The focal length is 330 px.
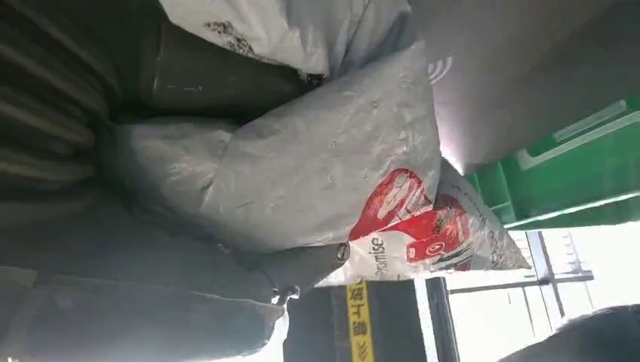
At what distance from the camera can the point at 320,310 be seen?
12.54 inches

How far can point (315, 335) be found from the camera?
0.314 meters

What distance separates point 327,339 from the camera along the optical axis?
12.36 inches

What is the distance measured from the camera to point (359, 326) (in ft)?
1.045

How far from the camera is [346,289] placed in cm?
32.5

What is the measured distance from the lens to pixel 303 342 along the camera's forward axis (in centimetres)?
31.3
